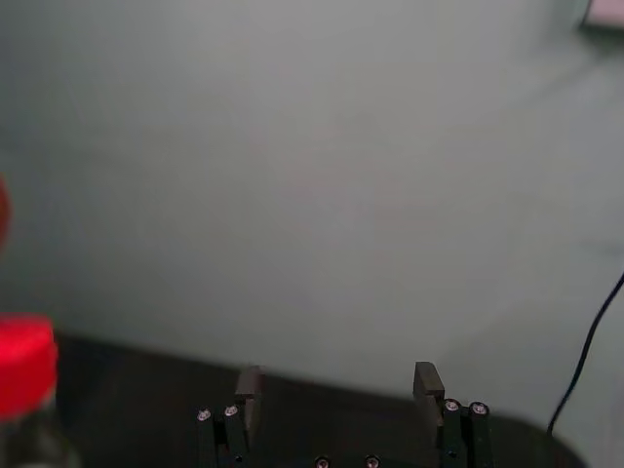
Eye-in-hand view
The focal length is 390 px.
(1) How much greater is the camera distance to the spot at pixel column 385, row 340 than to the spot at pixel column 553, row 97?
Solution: 13.6 centimetres.
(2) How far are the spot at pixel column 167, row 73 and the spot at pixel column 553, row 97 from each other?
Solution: 61.2 centimetres.
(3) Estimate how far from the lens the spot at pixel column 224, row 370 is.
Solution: 42.1 centimetres.
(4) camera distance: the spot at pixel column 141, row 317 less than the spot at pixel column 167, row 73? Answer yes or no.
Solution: No.
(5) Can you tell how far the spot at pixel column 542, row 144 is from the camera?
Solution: 60.4 centimetres.
